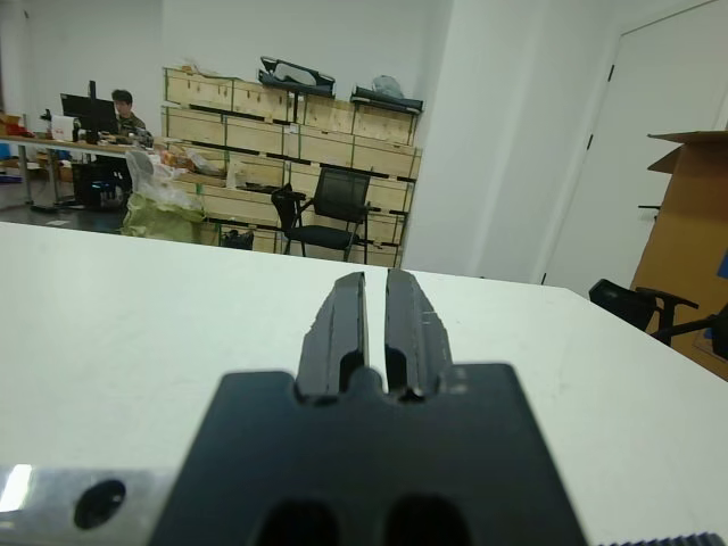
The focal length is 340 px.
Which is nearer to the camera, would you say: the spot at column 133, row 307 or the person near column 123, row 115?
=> The spot at column 133, row 307.
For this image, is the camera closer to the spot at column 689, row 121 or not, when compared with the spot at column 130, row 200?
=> Yes.
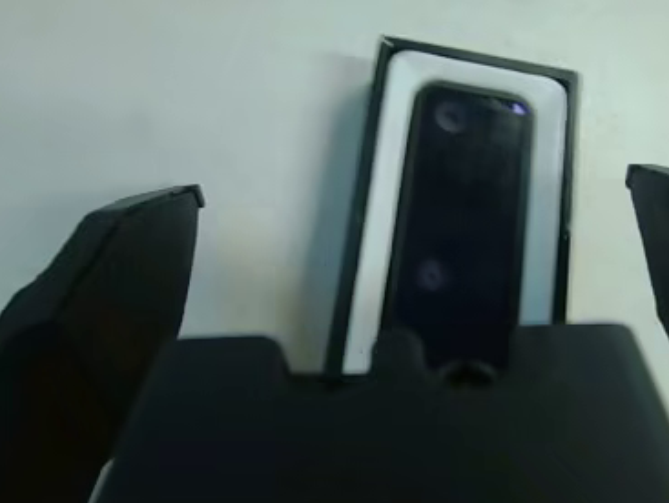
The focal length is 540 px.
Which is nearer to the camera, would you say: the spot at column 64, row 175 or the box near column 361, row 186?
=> The box near column 361, row 186.
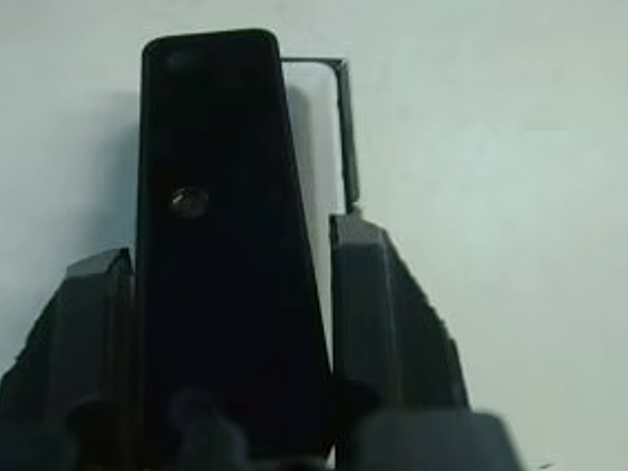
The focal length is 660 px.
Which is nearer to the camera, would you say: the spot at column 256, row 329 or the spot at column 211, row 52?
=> The spot at column 256, row 329.
